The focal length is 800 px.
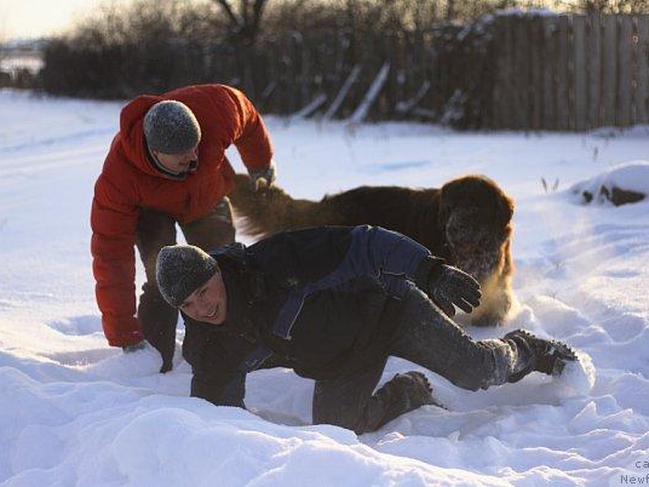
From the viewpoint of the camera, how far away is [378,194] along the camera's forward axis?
4.47 m

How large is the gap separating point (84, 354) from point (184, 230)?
0.82 metres

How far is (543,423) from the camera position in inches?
121

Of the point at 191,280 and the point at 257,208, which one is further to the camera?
the point at 257,208

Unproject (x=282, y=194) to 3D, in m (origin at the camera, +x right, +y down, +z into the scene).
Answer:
(-0.24, -0.28, 4.66)

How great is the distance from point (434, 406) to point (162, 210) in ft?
5.24

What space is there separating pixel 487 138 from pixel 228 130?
7.72 meters

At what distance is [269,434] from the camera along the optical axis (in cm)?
251

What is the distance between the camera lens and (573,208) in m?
6.48

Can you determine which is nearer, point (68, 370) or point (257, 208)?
point (68, 370)

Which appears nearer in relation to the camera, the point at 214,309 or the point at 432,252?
the point at 214,309

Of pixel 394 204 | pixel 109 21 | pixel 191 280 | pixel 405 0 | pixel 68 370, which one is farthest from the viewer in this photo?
pixel 109 21

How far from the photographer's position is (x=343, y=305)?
2957 millimetres

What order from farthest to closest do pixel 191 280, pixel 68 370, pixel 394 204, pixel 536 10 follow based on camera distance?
pixel 536 10 > pixel 394 204 > pixel 68 370 > pixel 191 280

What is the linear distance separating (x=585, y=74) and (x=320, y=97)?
16.3 ft

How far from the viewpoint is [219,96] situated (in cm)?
401

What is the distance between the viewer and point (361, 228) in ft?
9.86

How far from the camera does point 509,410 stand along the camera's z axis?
3245 millimetres

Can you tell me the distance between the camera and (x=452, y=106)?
1234cm

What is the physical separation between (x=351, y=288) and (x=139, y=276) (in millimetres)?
2866

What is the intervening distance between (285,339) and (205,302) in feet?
1.18

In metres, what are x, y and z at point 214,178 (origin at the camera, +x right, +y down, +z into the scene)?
(-0.55, -0.32, 4.01)

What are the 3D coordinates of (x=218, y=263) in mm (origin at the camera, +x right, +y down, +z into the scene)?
(-382, 72, 2891)
